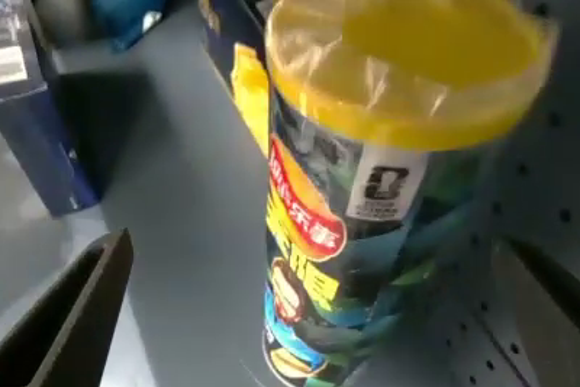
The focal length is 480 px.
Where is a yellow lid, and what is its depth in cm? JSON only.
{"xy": [434, 78], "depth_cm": 10.3}
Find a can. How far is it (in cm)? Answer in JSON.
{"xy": [389, 129], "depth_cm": 10.2}
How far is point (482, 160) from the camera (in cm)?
11.6
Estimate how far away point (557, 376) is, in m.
0.09
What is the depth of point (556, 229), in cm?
17.9
